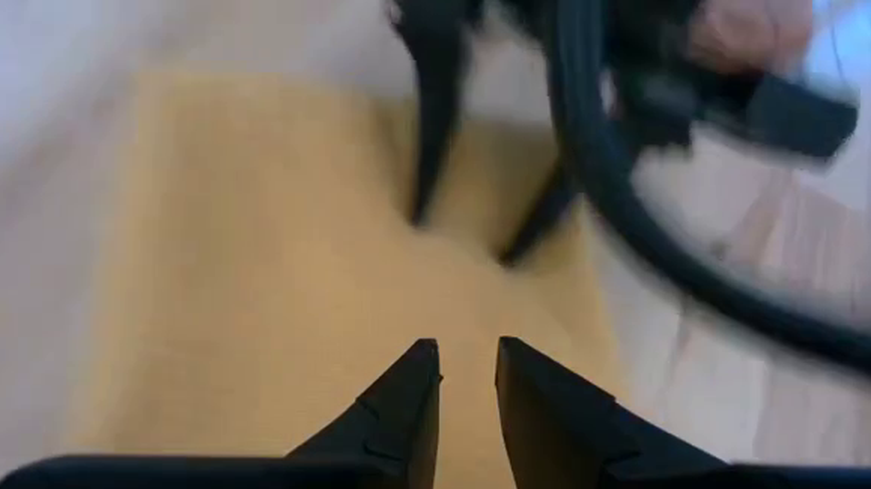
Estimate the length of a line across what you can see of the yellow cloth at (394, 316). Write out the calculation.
Actual span ≈ 21.3 cm
Edge pixels: (106, 259), (615, 360)
Apparent span = √((615 - 106)² + (360 - 259)²) = 519 px
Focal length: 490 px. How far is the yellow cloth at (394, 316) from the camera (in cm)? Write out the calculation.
Depth = focal length · actual span / apparent span = 490 · 21.3 / 519 = 20.1 cm
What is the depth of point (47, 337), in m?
0.175
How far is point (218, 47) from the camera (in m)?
0.237
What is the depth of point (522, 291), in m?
0.214
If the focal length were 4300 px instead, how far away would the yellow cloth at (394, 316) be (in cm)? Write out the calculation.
Depth = focal length · actual span / apparent span = 4300 · 21.3 / 519 = 176.5 cm
